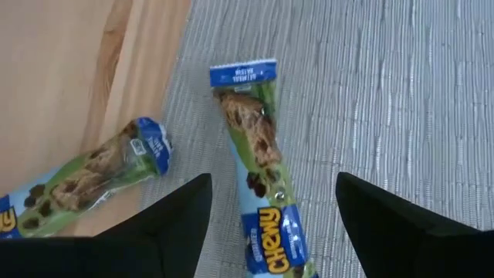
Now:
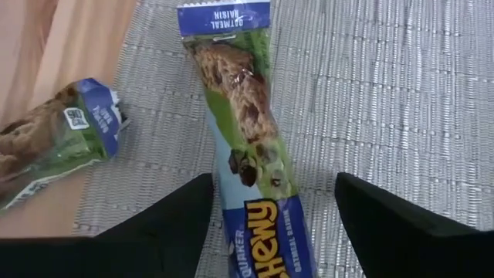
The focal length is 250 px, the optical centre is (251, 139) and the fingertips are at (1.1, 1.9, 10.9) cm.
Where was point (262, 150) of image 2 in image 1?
[270, 172]
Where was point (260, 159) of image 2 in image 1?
[268, 179]
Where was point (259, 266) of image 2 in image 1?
[267, 253]
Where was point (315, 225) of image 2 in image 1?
[308, 226]
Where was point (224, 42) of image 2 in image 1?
[242, 92]
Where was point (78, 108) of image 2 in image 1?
[138, 139]
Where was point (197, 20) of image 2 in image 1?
[223, 76]
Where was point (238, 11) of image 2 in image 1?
[253, 69]
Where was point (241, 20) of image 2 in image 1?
[255, 75]
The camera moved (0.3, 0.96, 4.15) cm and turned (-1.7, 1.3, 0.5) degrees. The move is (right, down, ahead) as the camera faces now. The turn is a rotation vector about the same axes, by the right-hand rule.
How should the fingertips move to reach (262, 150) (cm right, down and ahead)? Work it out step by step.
In image 1: (270, 172)
Lens distortion: small
Without the rotation = (270, 172) rotated by (1.7, -1.3, -0.5) degrees = (265, 164)
Disparity in y = 164 − 150 = 14 px
Pixels from centre = 164 − 139 = 25 px
Depth = (focal length × move down − pixels from centre × move ahead) ÷ disparity = (250 × 0.96 − 25 × 4.15) ÷ 14 = (240 − 103.75) ÷ 14 = 136.25 ÷ 14 = 9.7 cm
Right of the camera = (x − centre x) × depth ÷ focal length = (262 − 251) × 9.7 ÷ 250 = 0.4 cm
Down from the camera = (y − centre y) × depth ÷ focal length = (150 − 139) × 9.7 ÷ 250 = 0.4 cm
Offset = (right, down, depth) − fingertips = (0.4, 0.4, 9.7) − (1.1, 1.9, 10.9) = (-0.7, -1.5, -1.2) cm
Between the fingers? maybe
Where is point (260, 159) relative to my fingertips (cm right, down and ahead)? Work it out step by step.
In image 1: (268, 179)
Lens distortion: small
Without the rotation = (268, 179) rotated by (1.7, -1.3, -0.5) degrees = (263, 171)
Disparity in y = 171 − 159 = 12 px
Pixels from centre = 171 − 139 = 32 px
Depth = (focal length × move down − pixels from centre × move ahead) ÷ disparity = (250 × 0.96 − 32 × 4.15) ÷ 12 = (240 − 132.8) ÷ 12 = 107.2 ÷ 12 = 8.9 cm
Right of the camera = (x − centre x) × depth ÷ focal length = (260 − 251) × 8.9 ÷ 250 = 0.3 cm
Down from the camera = (y − centre y) × depth ÷ focal length = (159 − 139) × 8.9 ÷ 250 = 0.7 cm
Offset = (right, down, depth) − fingertips = (0.3, 0.7, 8.9) − (1.1, 1.9, 10.9) = (-0.8, -1.2, -2.0) cm
Between the fingers? maybe
